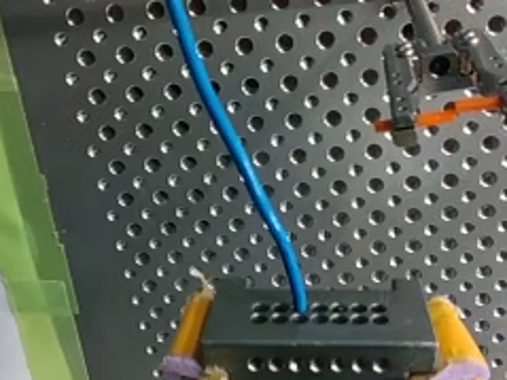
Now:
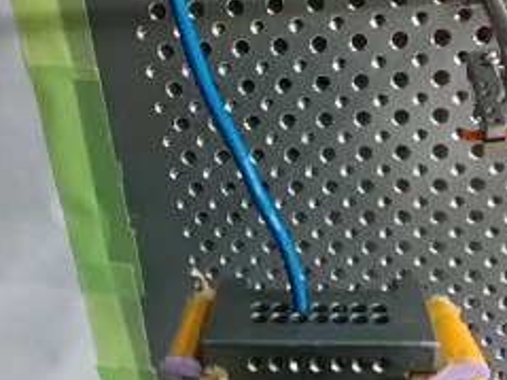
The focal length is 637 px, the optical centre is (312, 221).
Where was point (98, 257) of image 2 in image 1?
[27, 276]
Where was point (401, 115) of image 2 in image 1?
[334, 116]
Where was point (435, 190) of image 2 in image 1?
[372, 189]
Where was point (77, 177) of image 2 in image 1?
[0, 192]
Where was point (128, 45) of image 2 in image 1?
[45, 53]
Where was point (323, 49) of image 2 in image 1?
[249, 51]
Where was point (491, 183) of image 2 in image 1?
[426, 181]
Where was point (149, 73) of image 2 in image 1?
[69, 81]
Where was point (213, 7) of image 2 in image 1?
[133, 10]
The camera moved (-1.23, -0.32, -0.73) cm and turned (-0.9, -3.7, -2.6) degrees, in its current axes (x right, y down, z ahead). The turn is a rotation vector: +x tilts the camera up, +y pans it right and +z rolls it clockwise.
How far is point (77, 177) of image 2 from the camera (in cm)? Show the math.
In image 1: (0, 192)
Lens distortion: small
Without the rotation = (0, 192) rotated by (0.9, 3.7, 2.6) degrees = (51, 170)
Parallax in x = 51 − 77 = -26 px
Pixels from centre = 51 − 312 = -261 px
Depth = (focal length × move right − pixels from centre × move ahead) ÷ parallax = (637 × (-1.23) − (-261) × (-0.73)) ÷ (-26) = (-783.51 − 190.53) ÷ (-26) = -974.04 ÷ (-26) = 37.5 cm
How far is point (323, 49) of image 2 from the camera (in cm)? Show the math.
In image 1: (249, 51)
Lens distortion: small
Without the rotation = (249, 51) rotated by (0.9, 3.7, 2.6) degrees = (298, 39)
Parallax in x = 298 − 323 = -25 px
Pixels from centre = 298 − 312 = -14 px
Depth = (focal length × move right − pixels from centre × move ahead) ÷ parallax = (637 × (-1.23) − (-14) × (-0.73)) ÷ (-25) = (-783.51 − 10.22) ÷ (-25) = -793.73 ÷ (-25) = 31.7 cm
